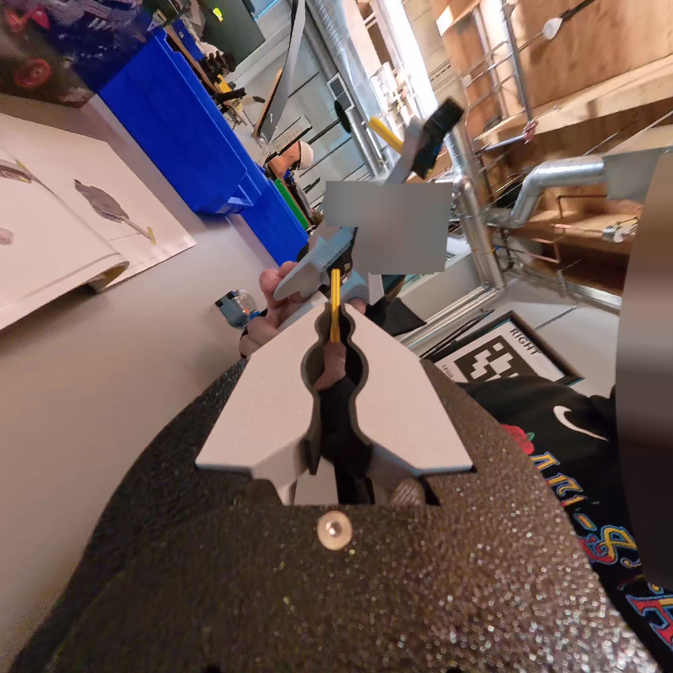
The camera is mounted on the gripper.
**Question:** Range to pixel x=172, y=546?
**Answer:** That's 0.048 m.

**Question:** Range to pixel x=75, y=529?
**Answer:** That's 0.113 m.

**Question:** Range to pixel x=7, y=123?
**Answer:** That's 0.195 m.

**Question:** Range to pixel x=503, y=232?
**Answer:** That's 3.887 m.

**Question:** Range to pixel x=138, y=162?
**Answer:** That's 0.349 m.

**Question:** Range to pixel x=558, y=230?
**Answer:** That's 2.874 m.

